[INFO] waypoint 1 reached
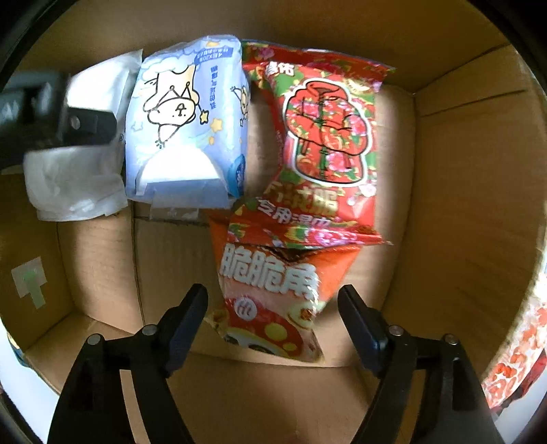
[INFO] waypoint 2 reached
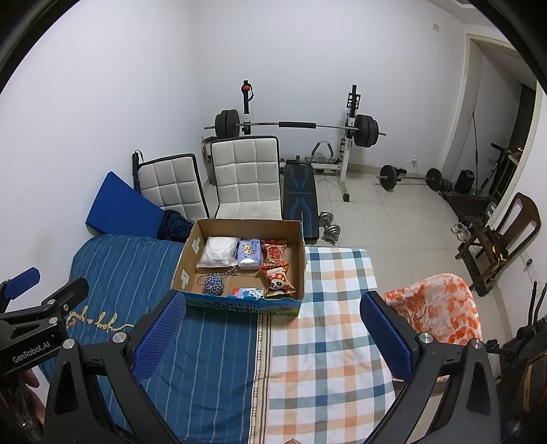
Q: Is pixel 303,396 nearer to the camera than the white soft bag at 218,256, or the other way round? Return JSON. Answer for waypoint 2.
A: {"answer": "pixel 303,396"}
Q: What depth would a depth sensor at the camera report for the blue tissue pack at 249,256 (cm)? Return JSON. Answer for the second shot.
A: {"answer_cm": 62.1}
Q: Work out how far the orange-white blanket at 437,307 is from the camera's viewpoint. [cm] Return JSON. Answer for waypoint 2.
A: {"answer_cm": 47.8}
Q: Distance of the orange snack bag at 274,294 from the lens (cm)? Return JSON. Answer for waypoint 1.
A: {"answer_cm": 10.4}
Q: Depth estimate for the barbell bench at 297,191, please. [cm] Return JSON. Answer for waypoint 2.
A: {"answer_cm": 177.8}
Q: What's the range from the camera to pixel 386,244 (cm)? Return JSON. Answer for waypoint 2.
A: {"answer_cm": 157.5}
